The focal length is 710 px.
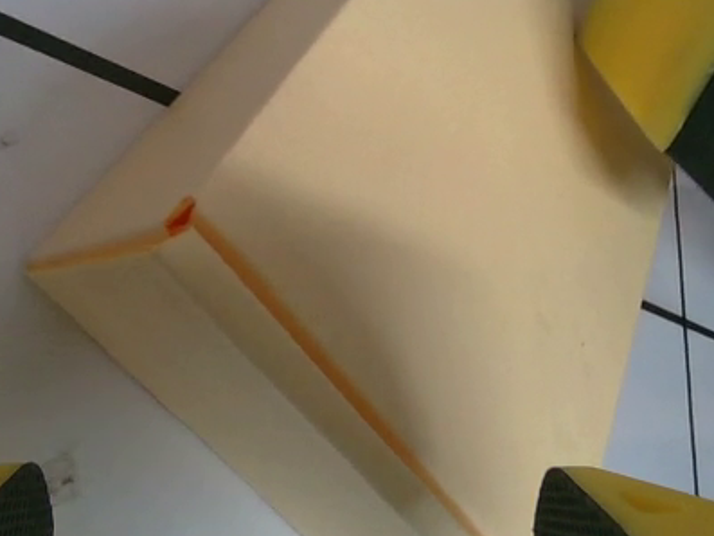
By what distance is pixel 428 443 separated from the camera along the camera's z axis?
108 millimetres

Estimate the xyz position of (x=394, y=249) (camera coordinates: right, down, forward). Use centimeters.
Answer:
(0.5, -0.3, 10.7)

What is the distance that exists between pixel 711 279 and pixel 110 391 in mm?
303

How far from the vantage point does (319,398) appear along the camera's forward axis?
9.4 cm

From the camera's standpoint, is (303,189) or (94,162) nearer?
(303,189)

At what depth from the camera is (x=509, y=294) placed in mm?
129

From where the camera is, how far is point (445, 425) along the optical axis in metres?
0.111

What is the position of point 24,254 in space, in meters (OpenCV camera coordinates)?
(-0.052, -0.002, 0.106)

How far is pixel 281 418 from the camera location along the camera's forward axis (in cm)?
9.8

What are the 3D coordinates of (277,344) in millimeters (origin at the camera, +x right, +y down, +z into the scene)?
(-10, 10, 89)

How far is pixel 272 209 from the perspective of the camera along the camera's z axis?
90mm

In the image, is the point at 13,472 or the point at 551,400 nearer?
the point at 13,472

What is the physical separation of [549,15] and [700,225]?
0.217 meters

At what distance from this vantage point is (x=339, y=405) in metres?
0.096

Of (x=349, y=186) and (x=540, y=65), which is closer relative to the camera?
(x=349, y=186)

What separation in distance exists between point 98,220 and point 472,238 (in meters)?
0.061

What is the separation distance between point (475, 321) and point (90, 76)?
0.077 metres

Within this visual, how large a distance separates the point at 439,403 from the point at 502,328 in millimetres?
22

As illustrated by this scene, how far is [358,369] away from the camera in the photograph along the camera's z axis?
9.8cm

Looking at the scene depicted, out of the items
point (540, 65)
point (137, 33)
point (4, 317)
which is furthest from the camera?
point (540, 65)

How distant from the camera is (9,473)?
81mm

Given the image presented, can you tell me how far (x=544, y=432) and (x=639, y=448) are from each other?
14.7 cm

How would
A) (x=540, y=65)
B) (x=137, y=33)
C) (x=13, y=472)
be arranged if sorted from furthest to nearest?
(x=540, y=65) → (x=137, y=33) → (x=13, y=472)
